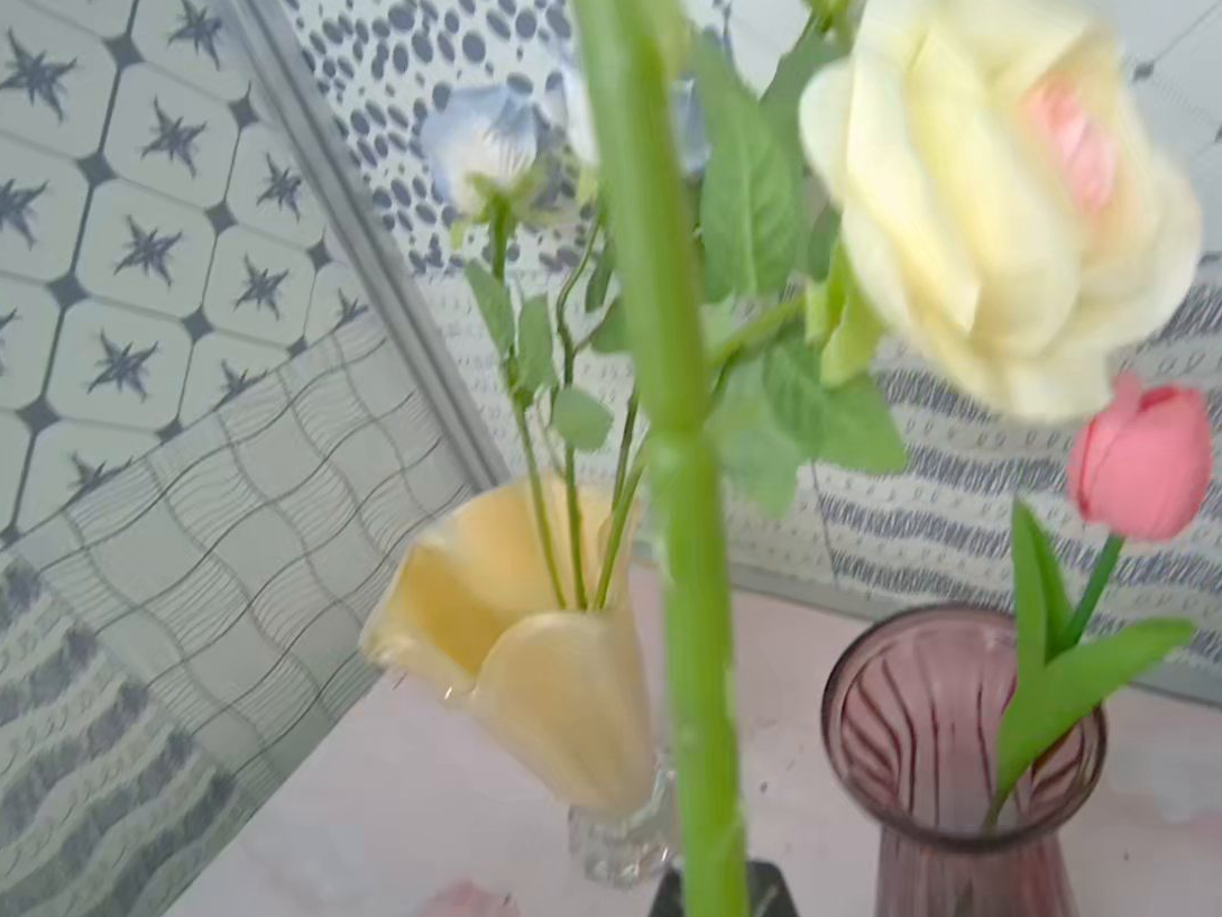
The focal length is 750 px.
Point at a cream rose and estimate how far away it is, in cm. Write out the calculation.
Pixel: (1018, 209)
Opposite edges: (855, 45), (1166, 318)
Apparent size = sqrt((1166 - 855)^2 + (318 - 45)^2) = 414 px
Real size: about 8.5 cm
Distance from the camera = focal length * real size / apparent size = 750 * 8.5 / 414 = 15.4 cm
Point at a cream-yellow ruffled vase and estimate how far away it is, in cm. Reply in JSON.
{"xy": [539, 668], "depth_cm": 35.4}
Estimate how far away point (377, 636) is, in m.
0.37
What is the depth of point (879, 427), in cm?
23.4
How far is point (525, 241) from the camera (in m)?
0.59
